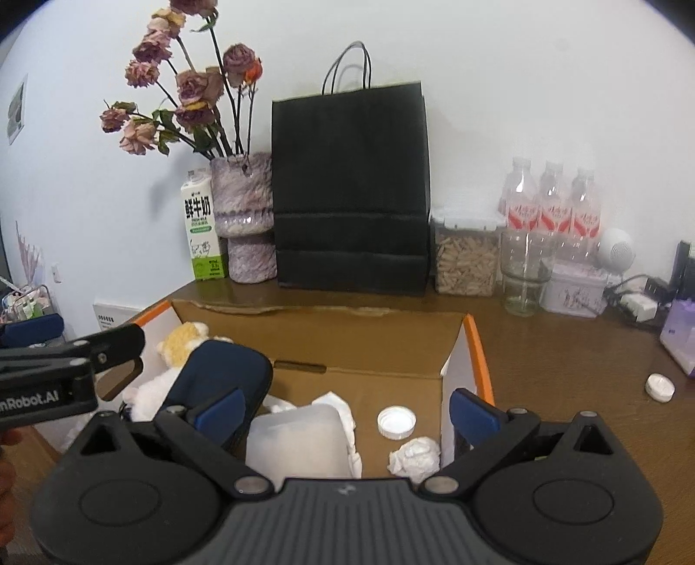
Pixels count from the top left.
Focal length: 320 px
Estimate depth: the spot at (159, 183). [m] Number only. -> 0.697
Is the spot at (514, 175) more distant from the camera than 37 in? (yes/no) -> no
